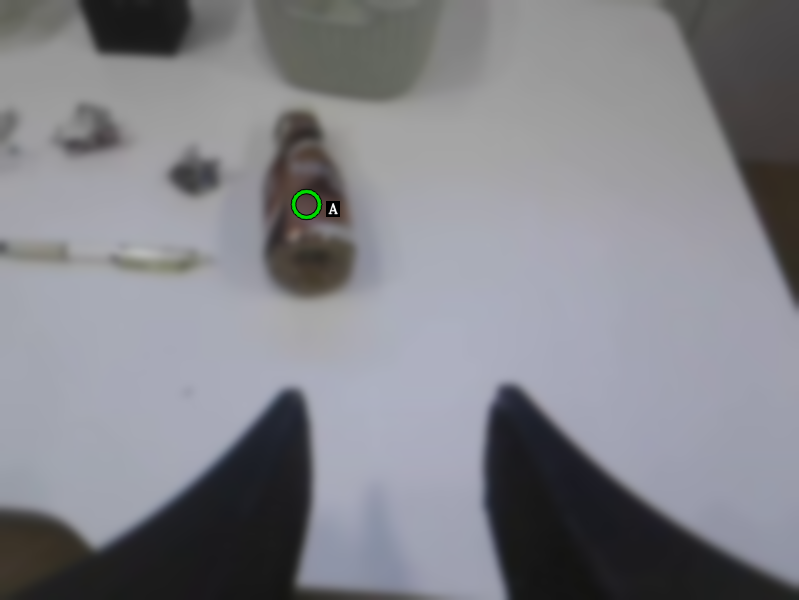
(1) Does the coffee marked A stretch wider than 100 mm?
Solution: No
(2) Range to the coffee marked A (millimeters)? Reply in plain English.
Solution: 378 mm from the camera.
